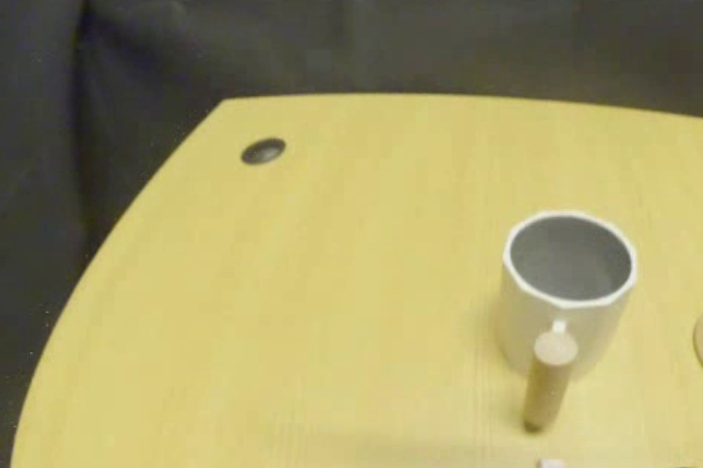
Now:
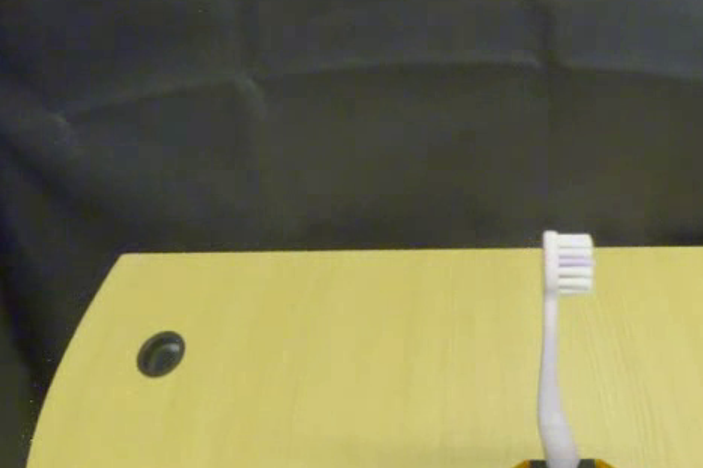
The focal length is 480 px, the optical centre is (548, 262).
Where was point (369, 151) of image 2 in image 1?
[443, 34]
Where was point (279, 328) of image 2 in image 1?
[363, 139]
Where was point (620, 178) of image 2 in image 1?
[629, 68]
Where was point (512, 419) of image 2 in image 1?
[526, 193]
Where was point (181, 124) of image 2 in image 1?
[294, 8]
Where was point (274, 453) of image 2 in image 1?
[350, 202]
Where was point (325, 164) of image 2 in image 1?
[408, 43]
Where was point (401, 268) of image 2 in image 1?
[458, 111]
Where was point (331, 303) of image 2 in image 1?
[405, 126]
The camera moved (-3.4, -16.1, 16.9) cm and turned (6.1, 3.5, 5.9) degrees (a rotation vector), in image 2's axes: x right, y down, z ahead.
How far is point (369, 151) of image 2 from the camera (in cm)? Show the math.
Match in image 1: (443, 34)
Lens distortion: too large to triangulate
Depth ≈ 50.5 cm
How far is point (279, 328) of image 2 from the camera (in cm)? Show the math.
Match in image 1: (363, 139)
Lens distortion: too large to triangulate
Depth ≈ 39.4 cm
